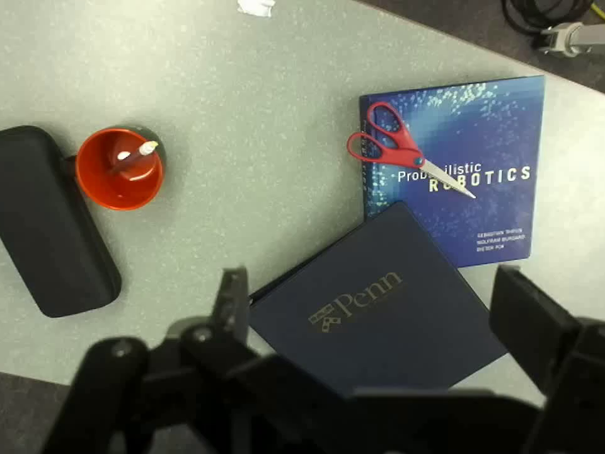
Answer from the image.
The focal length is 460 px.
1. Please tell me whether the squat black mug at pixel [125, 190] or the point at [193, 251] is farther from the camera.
point at [193, 251]
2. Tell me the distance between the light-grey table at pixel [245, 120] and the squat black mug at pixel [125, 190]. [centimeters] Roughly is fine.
17
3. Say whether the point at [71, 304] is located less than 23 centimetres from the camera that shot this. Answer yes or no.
No
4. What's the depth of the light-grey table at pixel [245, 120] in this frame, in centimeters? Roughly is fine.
56
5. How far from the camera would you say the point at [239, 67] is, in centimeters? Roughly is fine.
54
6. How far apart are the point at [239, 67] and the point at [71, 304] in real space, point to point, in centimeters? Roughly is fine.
35
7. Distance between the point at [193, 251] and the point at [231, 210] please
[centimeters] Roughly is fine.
8
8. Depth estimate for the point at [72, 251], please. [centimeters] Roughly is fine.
53
